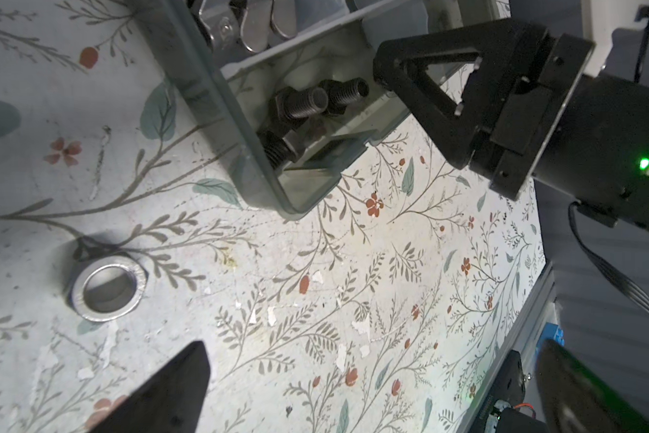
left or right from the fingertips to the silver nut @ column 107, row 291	Left
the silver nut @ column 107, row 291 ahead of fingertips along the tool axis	36 millimetres
